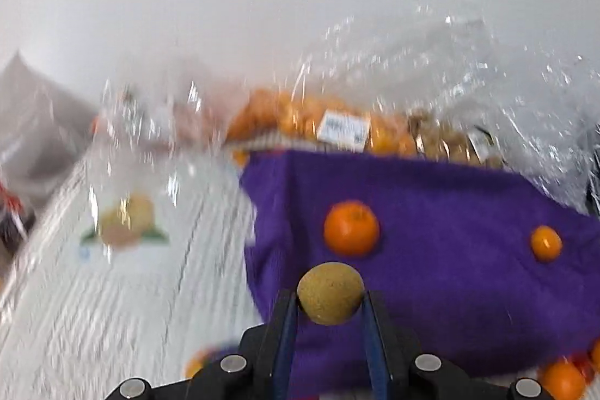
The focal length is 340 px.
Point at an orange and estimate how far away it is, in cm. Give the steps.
Pixel: (350, 223)
Edges: (323, 228), (379, 228)
Size in the image = 379 − 323 = 56 px
Real size ≈ 4.3 cm
Distance from the camera = focal length × real size / size in the image = 340 × 4.3 / 56 = 26.1 cm
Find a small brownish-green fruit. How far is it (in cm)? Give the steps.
Pixel: (332, 288)
Edges: (303, 308), (360, 277)
Size in the image = √((360 − 303)² + (308 − 277)²) = 65 px
Real size ≈ 2.3 cm
Distance from the camera = focal length × real size / size in the image = 340 × 2.3 / 65 = 12.0 cm
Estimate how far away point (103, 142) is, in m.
0.255
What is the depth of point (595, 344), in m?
0.203
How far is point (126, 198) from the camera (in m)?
0.259
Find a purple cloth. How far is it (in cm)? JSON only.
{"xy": [453, 265], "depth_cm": 27.2}
